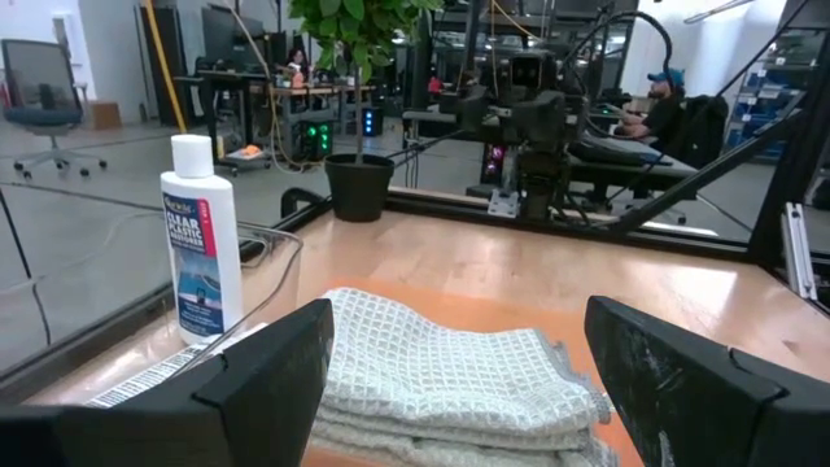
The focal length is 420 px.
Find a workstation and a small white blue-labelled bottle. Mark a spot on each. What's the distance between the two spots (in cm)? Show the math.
Workstation: pixel (480, 319), depth ~ 36.3 cm
Small white blue-labelled bottle: pixel (197, 193), depth ~ 30.6 cm
Offset in the image plane ~ 23.8 cm
Depth offset = 36.3 - 30.6 = 5.7 cm
Distance = sqrt(offset in the image plane**2 + depth offset**2) = sqrt(23.8**2 + 5.7**2) = 24.5 cm
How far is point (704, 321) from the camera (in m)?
0.485
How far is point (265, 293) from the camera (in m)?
0.472
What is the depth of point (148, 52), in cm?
528.8
